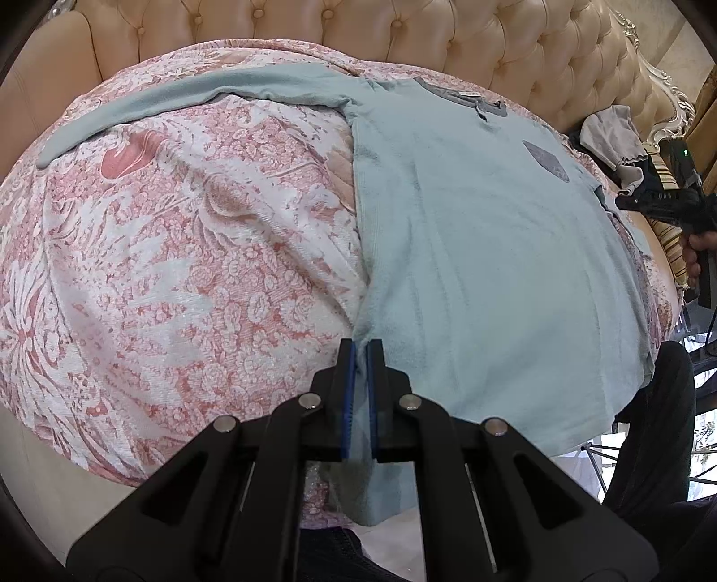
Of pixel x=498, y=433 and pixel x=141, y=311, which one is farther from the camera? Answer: pixel x=141, y=311
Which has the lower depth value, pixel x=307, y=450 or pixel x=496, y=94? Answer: pixel x=307, y=450
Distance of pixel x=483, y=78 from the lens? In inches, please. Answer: 18.5 inches
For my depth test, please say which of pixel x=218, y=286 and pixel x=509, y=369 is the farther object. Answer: pixel x=509, y=369
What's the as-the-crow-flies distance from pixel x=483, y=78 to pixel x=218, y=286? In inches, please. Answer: 27.6 inches
